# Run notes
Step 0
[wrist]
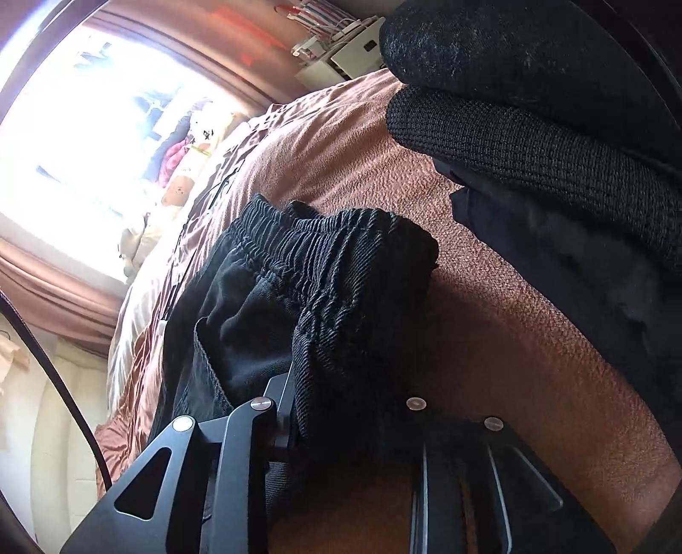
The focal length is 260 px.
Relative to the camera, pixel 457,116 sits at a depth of 7.3 cm.
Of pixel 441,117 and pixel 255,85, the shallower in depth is pixel 441,117.
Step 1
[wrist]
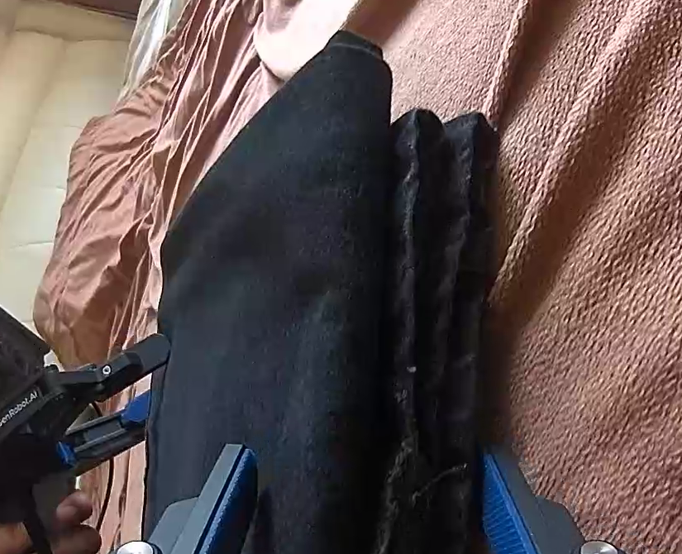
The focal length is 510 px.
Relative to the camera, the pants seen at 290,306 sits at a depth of 12.2 cm.
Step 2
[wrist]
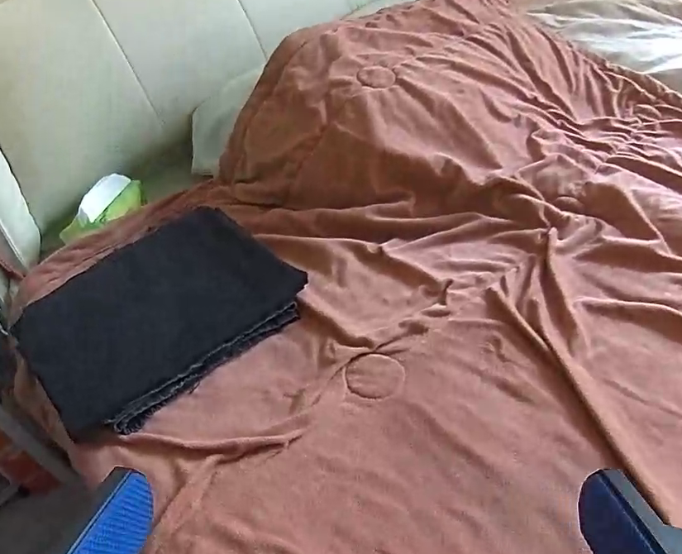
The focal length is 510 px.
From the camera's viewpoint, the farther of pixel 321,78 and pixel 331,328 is pixel 321,78.
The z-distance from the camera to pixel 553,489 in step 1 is 10.4 cm.
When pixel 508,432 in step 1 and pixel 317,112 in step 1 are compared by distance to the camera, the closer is pixel 508,432 in step 1.
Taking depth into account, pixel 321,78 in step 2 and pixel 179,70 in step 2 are 25.5 cm apart.
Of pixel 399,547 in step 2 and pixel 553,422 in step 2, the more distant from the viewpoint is pixel 553,422 in step 2.
